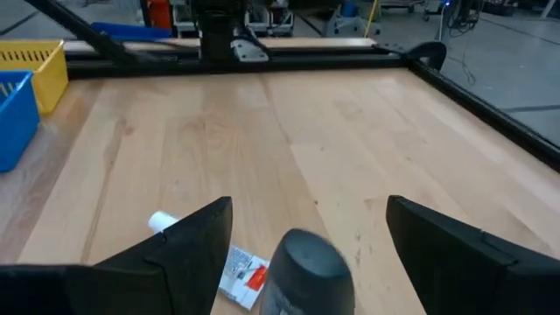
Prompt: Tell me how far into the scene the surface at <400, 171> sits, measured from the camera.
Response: About 30.8 centimetres

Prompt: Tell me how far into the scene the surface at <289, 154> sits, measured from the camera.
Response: About 31.7 centimetres

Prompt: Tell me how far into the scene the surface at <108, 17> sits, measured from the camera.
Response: About 315.2 centimetres

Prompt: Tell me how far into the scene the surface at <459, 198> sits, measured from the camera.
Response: About 28.4 centimetres

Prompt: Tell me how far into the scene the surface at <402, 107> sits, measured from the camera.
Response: About 42.2 centimetres

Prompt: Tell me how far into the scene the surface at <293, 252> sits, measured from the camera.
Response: About 10.0 centimetres

